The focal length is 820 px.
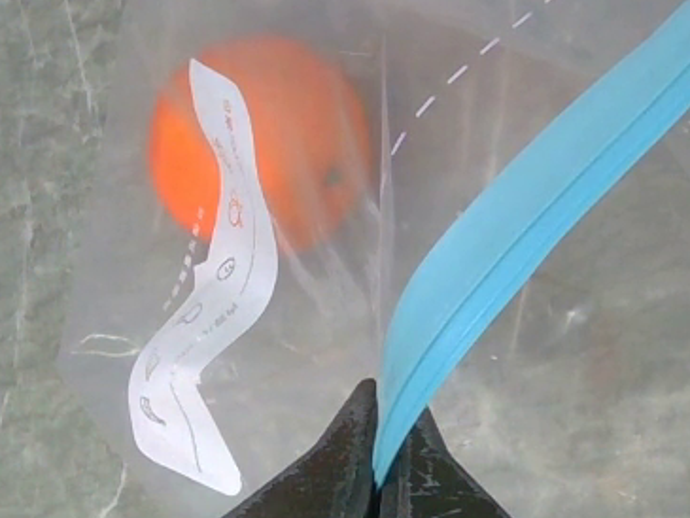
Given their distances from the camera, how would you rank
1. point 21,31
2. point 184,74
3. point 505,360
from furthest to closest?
point 21,31
point 184,74
point 505,360

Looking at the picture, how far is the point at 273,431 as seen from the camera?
354 millimetres

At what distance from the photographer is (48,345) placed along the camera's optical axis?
1.291ft

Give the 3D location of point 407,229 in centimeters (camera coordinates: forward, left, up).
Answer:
(32.1, -2.5, 1.1)

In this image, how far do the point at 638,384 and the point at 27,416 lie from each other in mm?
285

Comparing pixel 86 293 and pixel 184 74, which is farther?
pixel 86 293

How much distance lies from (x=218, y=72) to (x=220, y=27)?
1.8cm

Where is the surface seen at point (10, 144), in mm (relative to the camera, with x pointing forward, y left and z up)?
(384, 148, 51)

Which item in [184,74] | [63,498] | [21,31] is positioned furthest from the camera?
[63,498]

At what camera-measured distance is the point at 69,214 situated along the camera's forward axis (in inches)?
14.90

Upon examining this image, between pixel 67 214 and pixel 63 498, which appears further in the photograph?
pixel 63 498

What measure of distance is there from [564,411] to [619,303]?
0.157 feet

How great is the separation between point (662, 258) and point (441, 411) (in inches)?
4.19

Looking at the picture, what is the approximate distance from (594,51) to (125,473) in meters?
0.278

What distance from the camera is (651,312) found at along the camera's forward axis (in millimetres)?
293

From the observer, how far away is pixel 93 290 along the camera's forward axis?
38.0 centimetres

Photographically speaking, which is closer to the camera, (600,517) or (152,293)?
(600,517)

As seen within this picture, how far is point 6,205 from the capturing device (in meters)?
0.390

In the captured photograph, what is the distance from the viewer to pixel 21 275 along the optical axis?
0.393m

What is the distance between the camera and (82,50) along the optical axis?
14.33 inches

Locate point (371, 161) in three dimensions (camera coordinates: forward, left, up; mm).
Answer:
(321, -11, 38)

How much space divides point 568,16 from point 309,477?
0.238 meters

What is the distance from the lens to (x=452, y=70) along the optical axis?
12.06 inches
